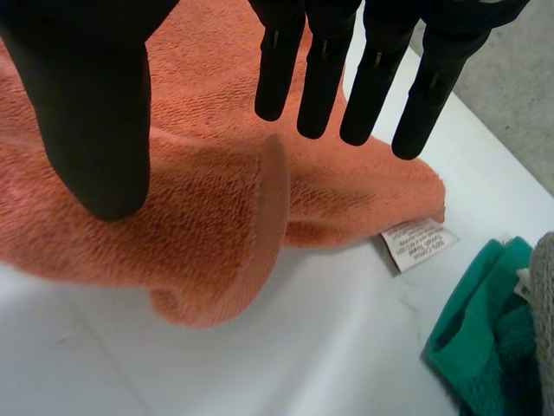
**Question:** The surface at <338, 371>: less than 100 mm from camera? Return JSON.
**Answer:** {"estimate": false}

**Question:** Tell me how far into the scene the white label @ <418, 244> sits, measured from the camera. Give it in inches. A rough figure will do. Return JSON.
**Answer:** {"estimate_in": 11}

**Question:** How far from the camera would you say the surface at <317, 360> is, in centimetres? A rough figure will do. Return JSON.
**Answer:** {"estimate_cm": 18}

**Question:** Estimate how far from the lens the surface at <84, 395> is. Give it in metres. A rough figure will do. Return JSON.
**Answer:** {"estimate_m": 0.13}

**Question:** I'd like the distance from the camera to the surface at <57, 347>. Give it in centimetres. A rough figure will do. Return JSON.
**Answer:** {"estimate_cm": 13}

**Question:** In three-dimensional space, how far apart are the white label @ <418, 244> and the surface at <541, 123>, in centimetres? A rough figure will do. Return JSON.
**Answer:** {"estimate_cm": 34}

